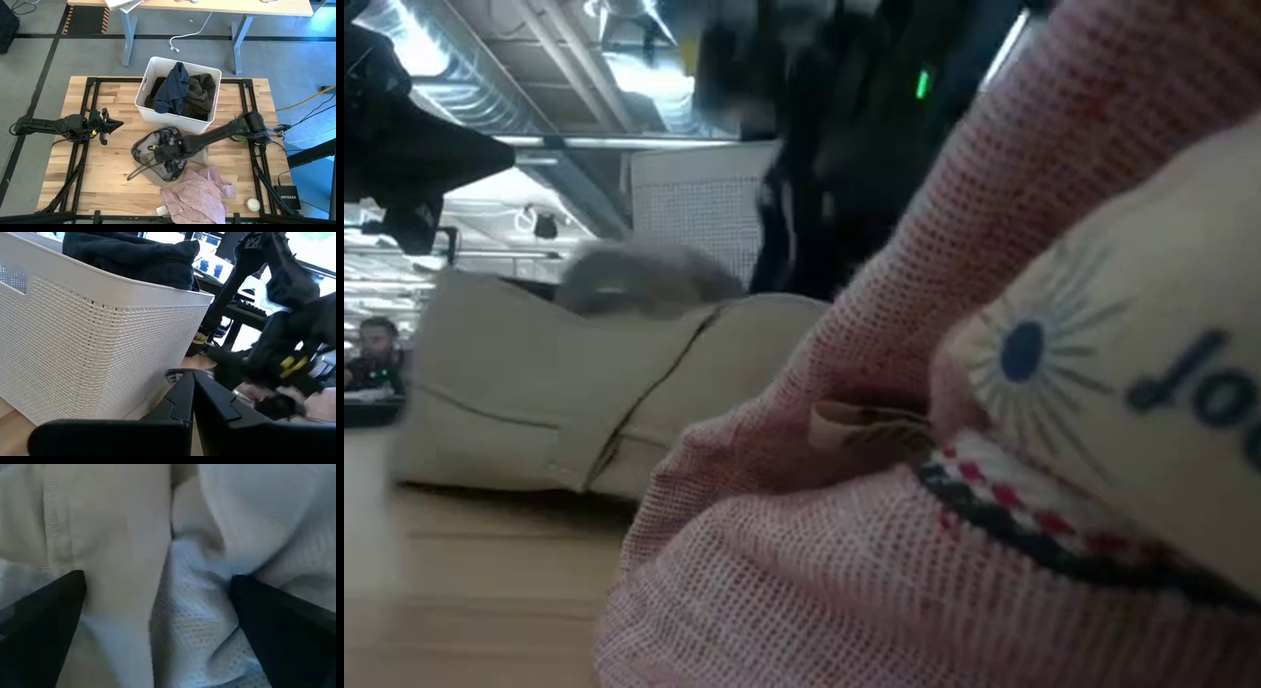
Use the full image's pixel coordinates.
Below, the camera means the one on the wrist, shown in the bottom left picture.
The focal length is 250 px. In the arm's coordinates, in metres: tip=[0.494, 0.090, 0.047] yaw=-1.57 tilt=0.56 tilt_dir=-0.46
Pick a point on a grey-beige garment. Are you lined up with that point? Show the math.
Grey-beige garment: at (110, 510)
Spot straight below the gripper: (156, 592)
Offset right in the image ≈ -0.022 m
Offset up in the image ≈ 0.034 m
Image right, in the arm's axes = (cos(yaw), sin(yaw)) = (cos(-1.57), sin(-1.57)) = (0.001, -1.000)
Image up, in the arm's axes = (-sin(yaw), cos(yaw)) = (1.000, 0.001)
Move = offset right × image right + offset up × image up = -0.022 × (0.001, -1.000) + 0.034 × (1.000, 0.001) = (0.034, 0.022) m
Target = tip + move = (0.494, 0.090) + (0.034, 0.022) = (0.528, 0.112) m
Distance to move = √(0.034² + 0.022²) = 0.040 m
Lined up (within 0.02 m)? 0.040 ≥ 0.02, so no
